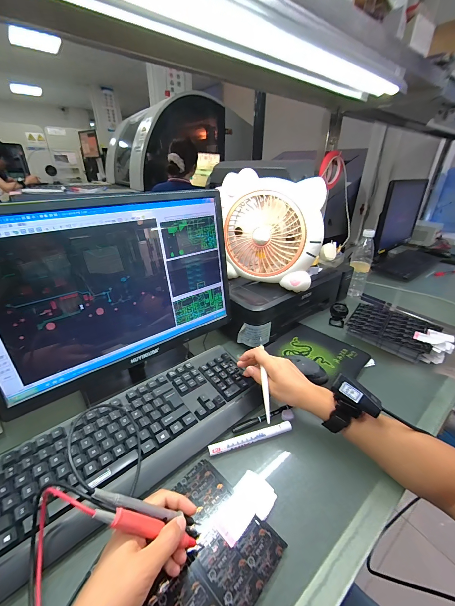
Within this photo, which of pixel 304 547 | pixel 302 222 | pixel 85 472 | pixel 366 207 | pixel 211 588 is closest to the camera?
pixel 211 588

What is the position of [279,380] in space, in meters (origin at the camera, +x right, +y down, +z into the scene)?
(0.088, 0.130, 0.425)

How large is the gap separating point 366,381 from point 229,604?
46.5 cm

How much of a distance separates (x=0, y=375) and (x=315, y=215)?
0.628 m

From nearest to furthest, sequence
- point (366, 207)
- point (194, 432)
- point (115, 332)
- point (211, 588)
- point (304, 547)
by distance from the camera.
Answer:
1. point (211, 588)
2. point (304, 547)
3. point (194, 432)
4. point (115, 332)
5. point (366, 207)

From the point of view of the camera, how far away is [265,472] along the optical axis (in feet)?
1.227

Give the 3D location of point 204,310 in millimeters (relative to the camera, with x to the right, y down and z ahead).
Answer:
(-50, 17, 562)

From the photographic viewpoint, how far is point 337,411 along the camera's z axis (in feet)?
1.279

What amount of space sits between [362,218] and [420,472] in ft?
6.431

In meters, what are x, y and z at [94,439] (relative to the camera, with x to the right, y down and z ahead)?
(-0.197, 0.203, 0.376)

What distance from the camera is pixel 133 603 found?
214mm

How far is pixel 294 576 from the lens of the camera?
0.933ft

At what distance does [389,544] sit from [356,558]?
96.6cm

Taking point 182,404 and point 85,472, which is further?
point 182,404

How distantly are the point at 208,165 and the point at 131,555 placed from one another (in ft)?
8.182

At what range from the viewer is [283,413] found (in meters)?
0.460

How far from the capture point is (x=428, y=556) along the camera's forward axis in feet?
2.879

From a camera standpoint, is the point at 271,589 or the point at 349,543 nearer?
the point at 271,589

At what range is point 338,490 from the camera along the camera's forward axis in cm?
36.3

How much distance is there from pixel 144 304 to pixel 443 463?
692 mm

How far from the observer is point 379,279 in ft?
3.838

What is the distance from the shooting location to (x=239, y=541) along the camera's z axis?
0.300 metres

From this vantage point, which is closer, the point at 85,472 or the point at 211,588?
the point at 211,588
